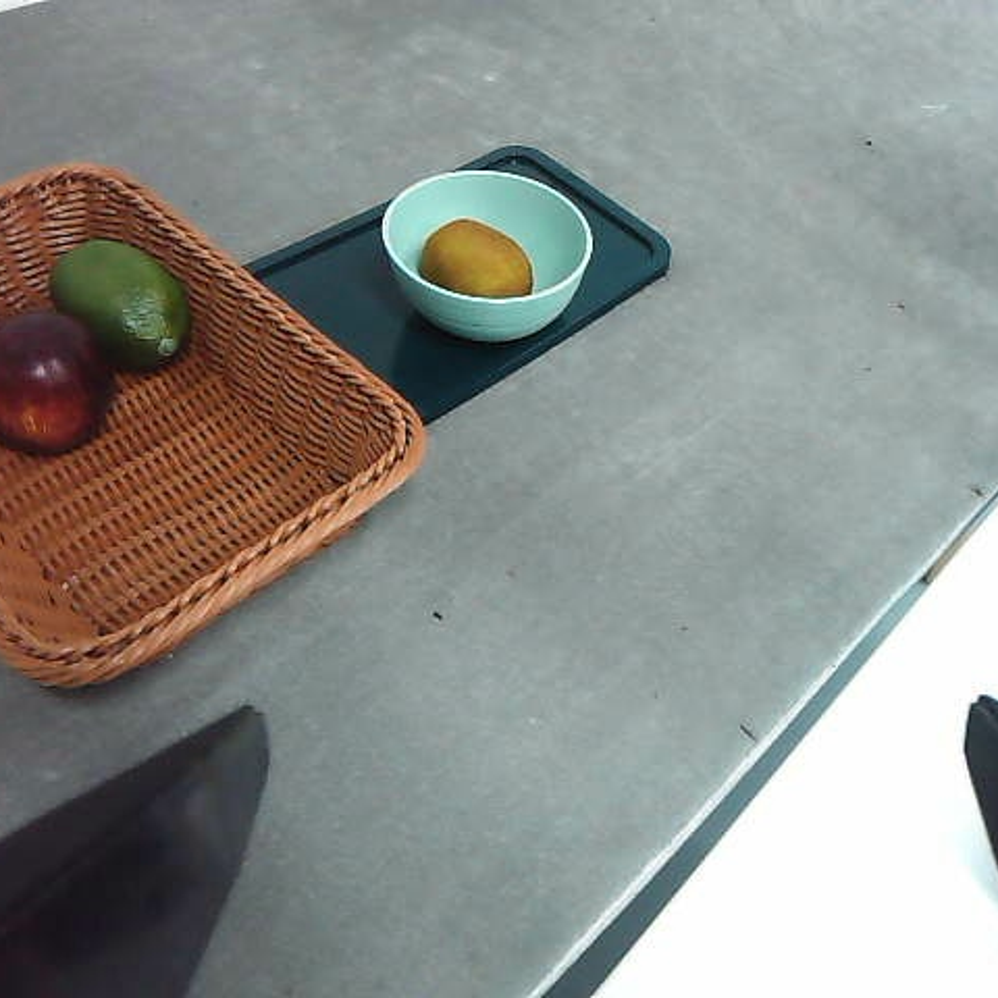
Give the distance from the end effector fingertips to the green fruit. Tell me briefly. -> The green fruit is 0.447 m away.
